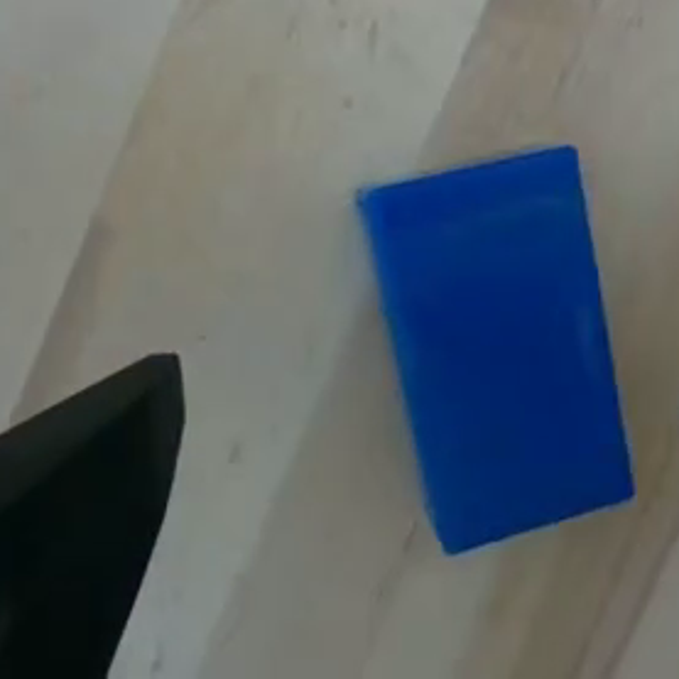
For my lab report, what is the width of the blue block (cm)? about 3.5 centimetres
What is the maximum extent of the blue block (cm)? about 6.0 centimetres
I want to know how far the blue block is from the camera. Measure in cm. about 12.6 centimetres
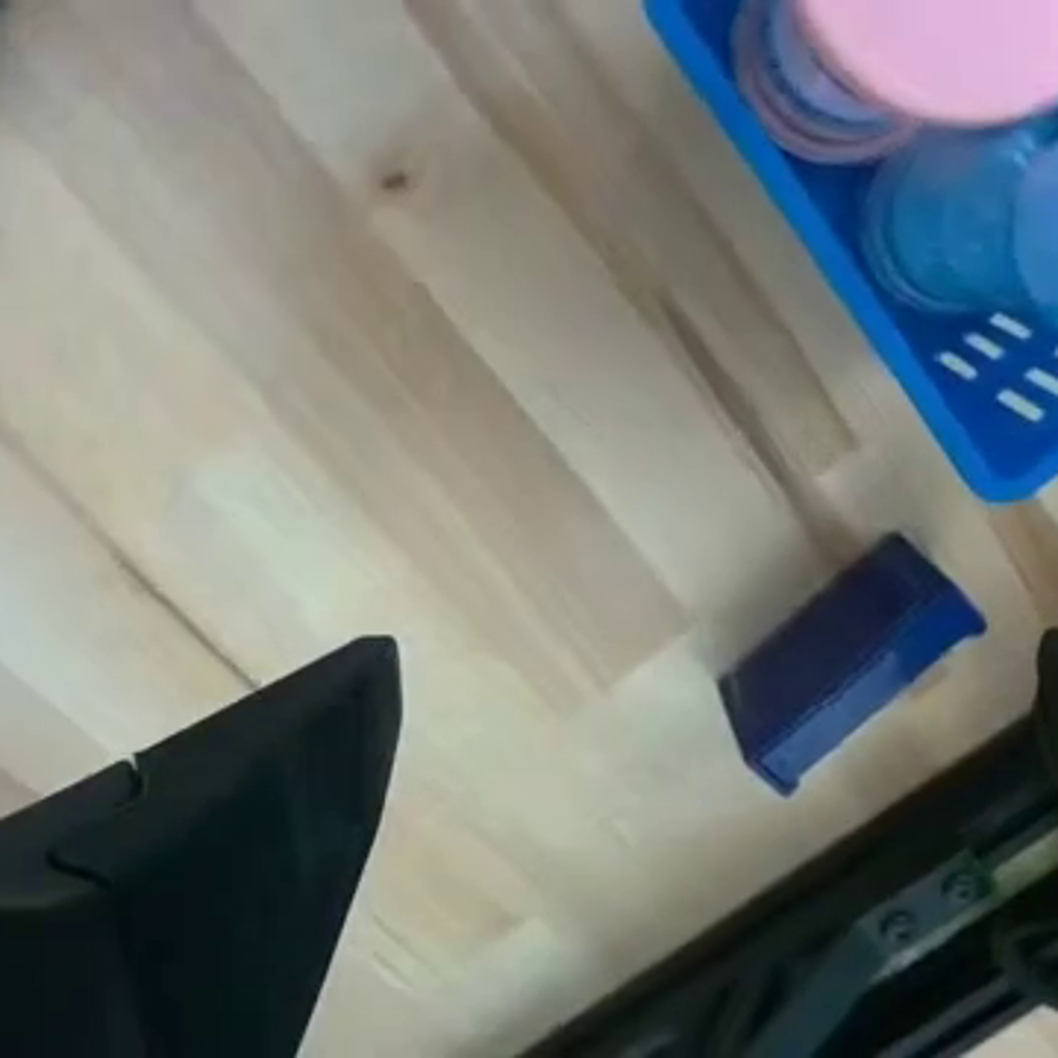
What is the maximum extent of the dark blue block (cm)? about 6.3 centimetres
I want to know how far the blue tray is from the camera. Measure in cm. about 18.5 centimetres
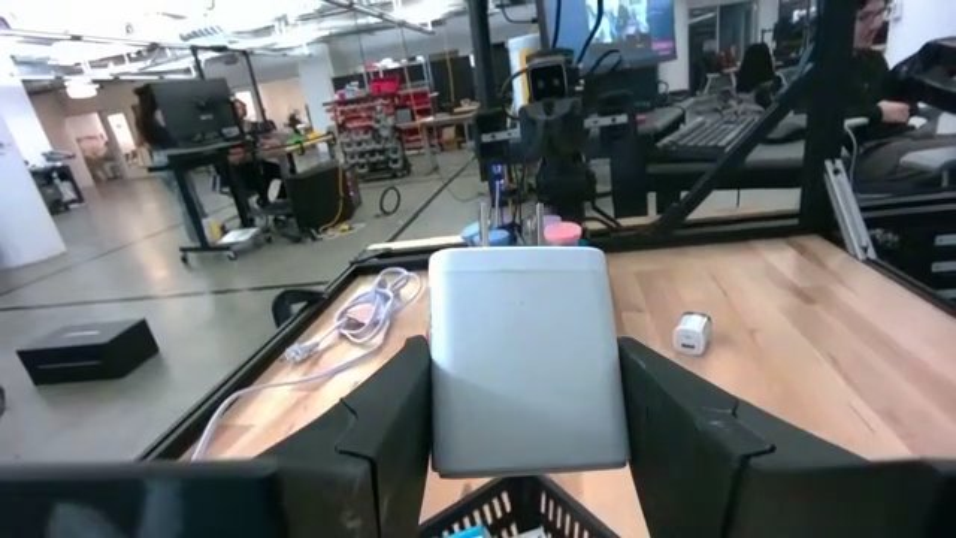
I want to know how far the white square block is from the camera. Measure in cm. about 9.1 centimetres
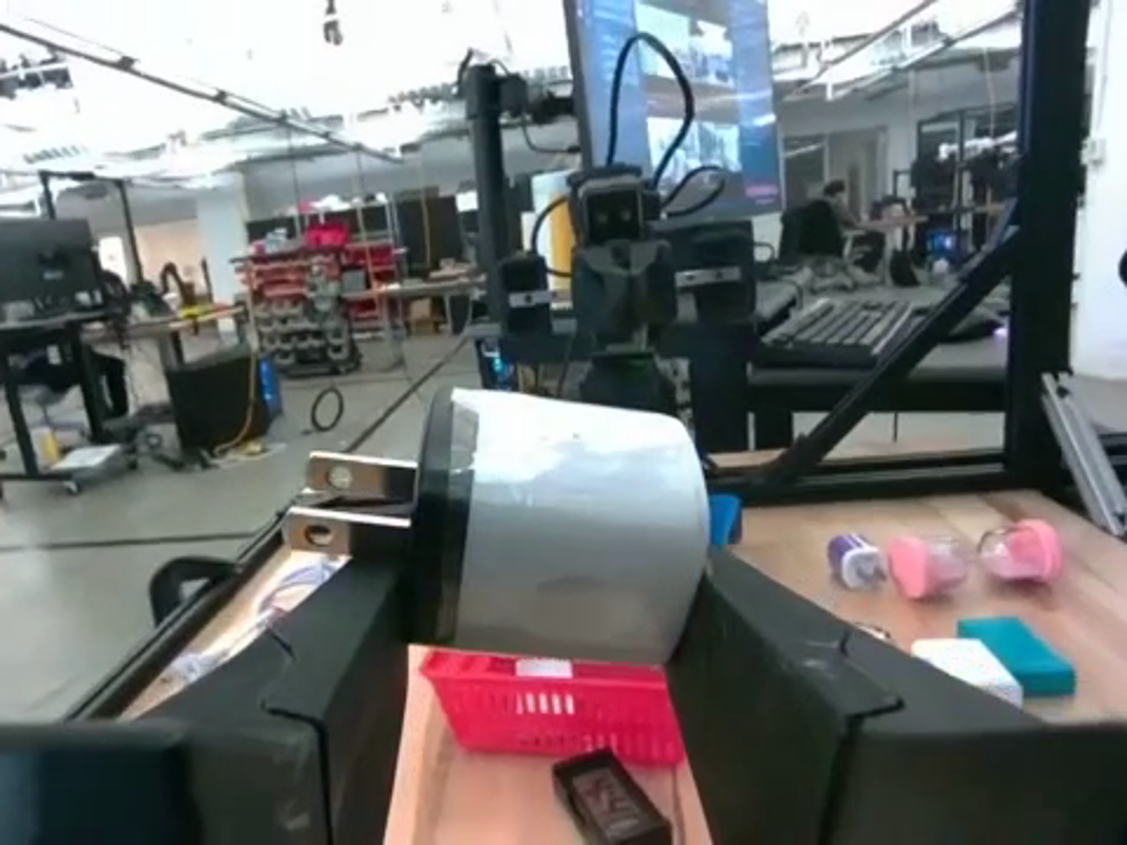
I want to know how far the short white cylinder is from the camera. Measure in cm. about 9.0 centimetres
